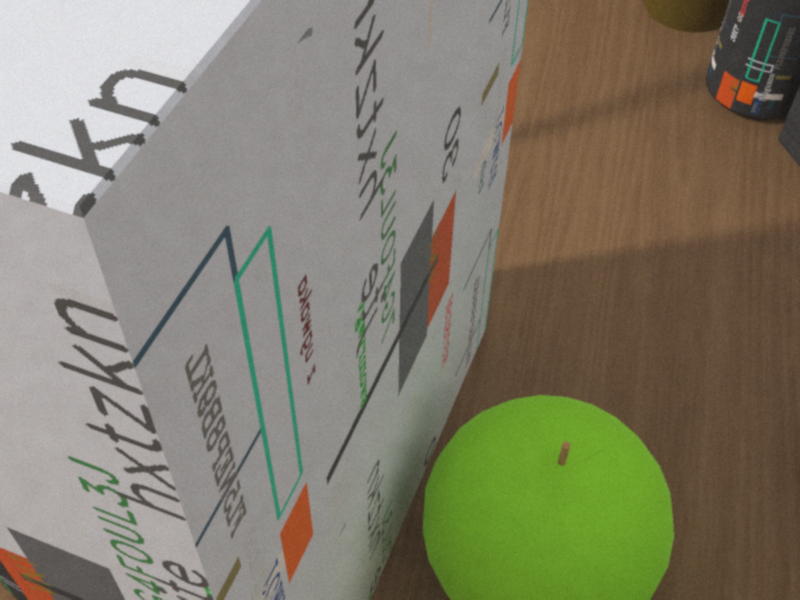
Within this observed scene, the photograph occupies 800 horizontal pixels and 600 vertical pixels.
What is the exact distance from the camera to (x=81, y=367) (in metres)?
0.134

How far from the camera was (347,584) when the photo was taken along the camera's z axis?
0.307 metres

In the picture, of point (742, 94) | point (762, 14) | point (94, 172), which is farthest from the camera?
point (742, 94)

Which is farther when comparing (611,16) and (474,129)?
(611,16)

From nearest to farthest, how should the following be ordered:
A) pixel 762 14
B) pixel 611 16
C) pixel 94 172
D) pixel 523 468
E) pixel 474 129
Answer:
1. pixel 94 172
2. pixel 474 129
3. pixel 523 468
4. pixel 762 14
5. pixel 611 16

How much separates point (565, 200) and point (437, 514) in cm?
21.3

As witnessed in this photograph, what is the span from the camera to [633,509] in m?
0.303

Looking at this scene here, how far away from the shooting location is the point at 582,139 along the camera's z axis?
20.10 inches

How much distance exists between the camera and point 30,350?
0.445 feet

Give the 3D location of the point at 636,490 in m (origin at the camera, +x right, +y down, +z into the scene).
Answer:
(0.073, 0.059, 0.307)

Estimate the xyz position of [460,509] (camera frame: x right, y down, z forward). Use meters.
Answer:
(0.019, 0.065, 0.309)

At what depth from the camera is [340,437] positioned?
24.3 cm

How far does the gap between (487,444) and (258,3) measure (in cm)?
20.9

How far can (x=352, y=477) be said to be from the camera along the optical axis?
269 mm

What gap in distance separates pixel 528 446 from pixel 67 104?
0.723 feet

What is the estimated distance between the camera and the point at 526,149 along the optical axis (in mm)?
505

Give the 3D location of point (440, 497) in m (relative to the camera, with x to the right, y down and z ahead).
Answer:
(0.013, 0.063, 0.319)

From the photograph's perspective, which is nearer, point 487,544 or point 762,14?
point 487,544

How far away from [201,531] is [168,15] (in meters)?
0.087

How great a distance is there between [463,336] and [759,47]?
0.755ft

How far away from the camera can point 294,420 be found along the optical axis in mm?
202

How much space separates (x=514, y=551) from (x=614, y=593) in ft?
0.109

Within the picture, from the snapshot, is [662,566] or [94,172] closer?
[94,172]
